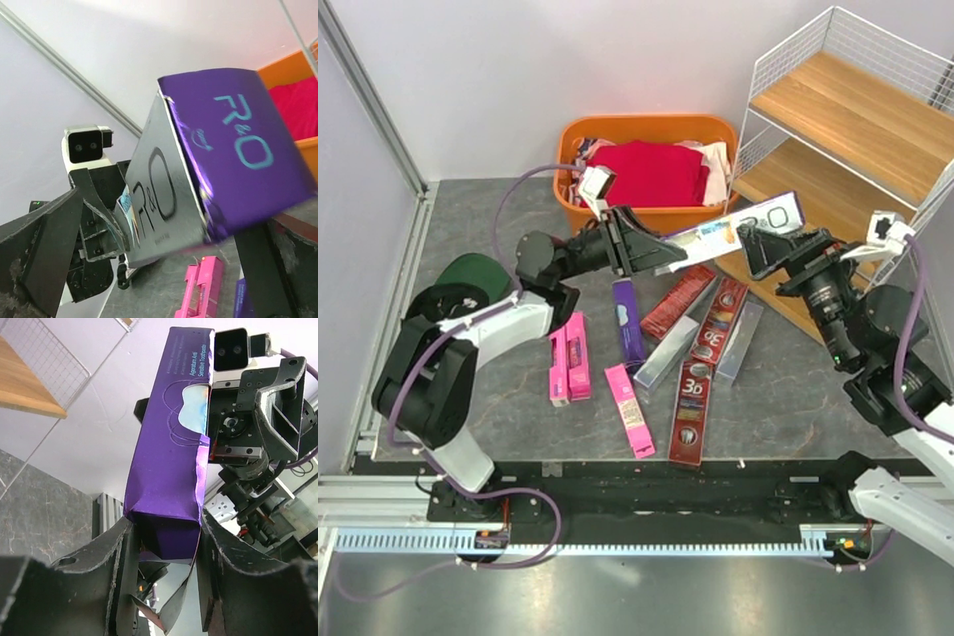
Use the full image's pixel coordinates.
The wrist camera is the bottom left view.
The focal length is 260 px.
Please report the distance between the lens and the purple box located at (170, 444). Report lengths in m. 0.143 meters
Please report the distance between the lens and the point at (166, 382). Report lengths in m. 0.174 meters
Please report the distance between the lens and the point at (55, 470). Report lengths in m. 0.706 meters
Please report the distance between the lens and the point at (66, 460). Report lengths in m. 0.717 meters
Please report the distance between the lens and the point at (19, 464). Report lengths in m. 0.644 meters
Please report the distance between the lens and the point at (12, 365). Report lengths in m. 0.383 meters
